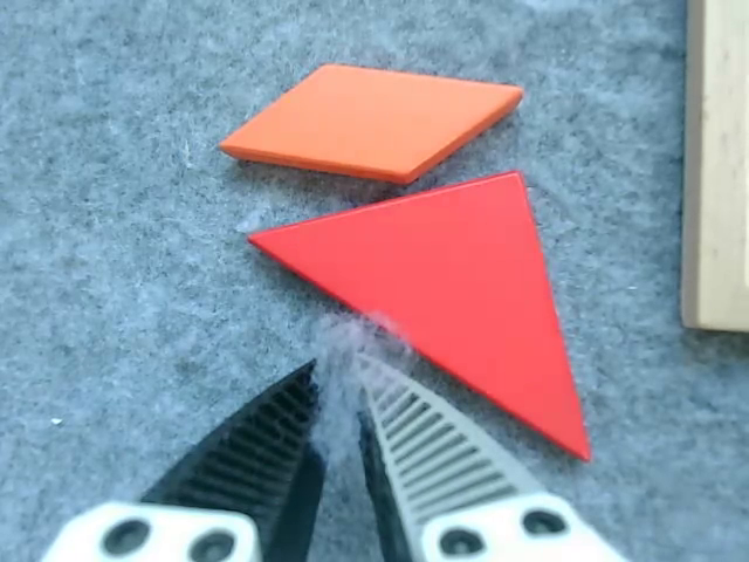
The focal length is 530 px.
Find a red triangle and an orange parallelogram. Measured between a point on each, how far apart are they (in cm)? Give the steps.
Red triangle: pixel (451, 282), depth ≈ 12.1 cm
Orange parallelogram: pixel (369, 117), depth ≈ 12.6 cm
Difference in the image plane ≈ 4.4 cm
Depth difference = 12.6 - 12.1 = 0.5 cm
Straight-line distance = √(difference in the image plane² + depth difference²) = √(4.4² + 0.5²) = 4.4 cm
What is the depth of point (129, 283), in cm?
14.1
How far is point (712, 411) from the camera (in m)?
0.120
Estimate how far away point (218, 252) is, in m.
0.138
